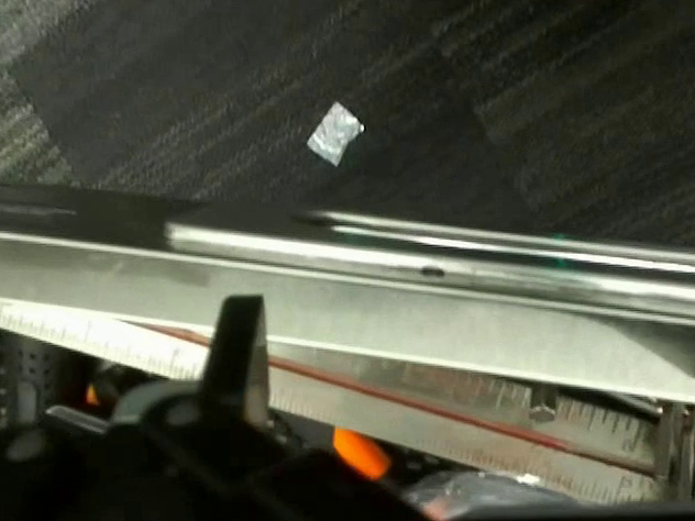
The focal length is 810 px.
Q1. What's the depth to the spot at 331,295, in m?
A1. approximately 0.186 metres

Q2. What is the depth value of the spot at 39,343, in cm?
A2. approximately 28.9 centimetres

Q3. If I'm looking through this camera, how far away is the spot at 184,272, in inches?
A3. approximately 7.8 inches

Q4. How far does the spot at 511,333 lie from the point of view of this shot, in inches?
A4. approximately 6.8 inches

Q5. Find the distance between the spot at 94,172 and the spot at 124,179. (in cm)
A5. approximately 5.3 centimetres

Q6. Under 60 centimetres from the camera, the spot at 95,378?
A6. yes

